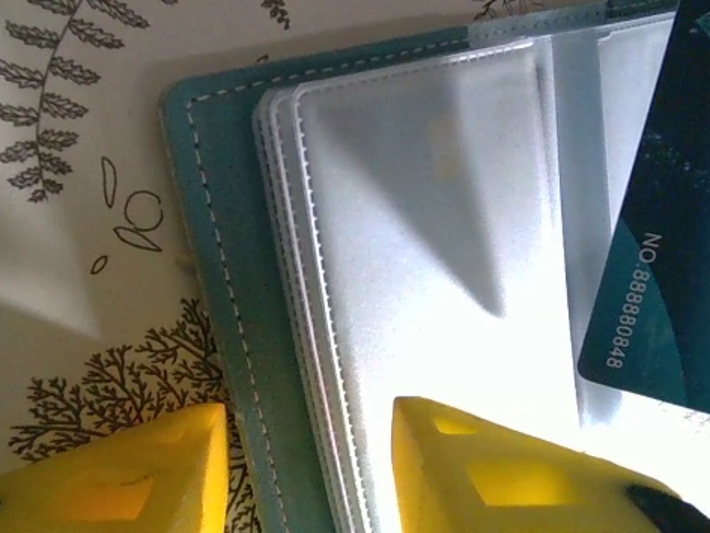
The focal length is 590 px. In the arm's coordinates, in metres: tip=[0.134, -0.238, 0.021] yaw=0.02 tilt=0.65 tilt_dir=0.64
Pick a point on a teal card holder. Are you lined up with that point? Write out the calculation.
Teal card holder: at (208, 306)
Spot straight below the gripper: (302, 422)
Error right in the image ≈ -0.014 m
Error up in the image ≈ 0.021 m
Image right, in the arm's axes = (cos(yaw), sin(yaw)) = (cos(0.02), sin(0.02)) = (1.000, 0.020)
Image up, in the arm's axes = (-sin(yaw), cos(yaw)) = (-0.020, 1.000)
Move = error right * image right + error up * image up = -0.014 * (1.000, 0.020) + 0.021 * (-0.020, 1.000) = (-0.014, 0.021) m
Goal = tip + move = (0.134, -0.238) + (-0.014, 0.021) = (0.120, -0.217) m
Length of the move = sqrt((-0.014)^2 + 0.021^2) = 0.025 m
Lined up (within 0.02 m)? 0.025 >= 0.02, so no
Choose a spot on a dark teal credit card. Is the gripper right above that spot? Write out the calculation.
Dark teal credit card: at (701, 185)
Spot straight below the gripper: (302, 422)
Error right in the image ≈ 0.063 m
Error up in the image ≈ 0.038 m
Image right, in the arm's axes = (cos(yaw), sin(yaw)) = (cos(0.02), sin(0.02)) = (1.000, 0.020)
Image up, in the arm's axes = (-sin(yaw), cos(yaw)) = (-0.020, 1.000)
Move = error right * image right + error up * image up = 0.063 * (1.000, 0.020) + 0.038 * (-0.020, 1.000) = (0.062, 0.039) m
Goal = tip + move = (0.134, -0.238) + (0.062, 0.039) = (0.196, -0.199) m
Length of the move = sqrt(0.062^2 + 0.039^2) = 0.073 m
Lined up (within 0.02 m)? 0.073 >= 0.02, so no
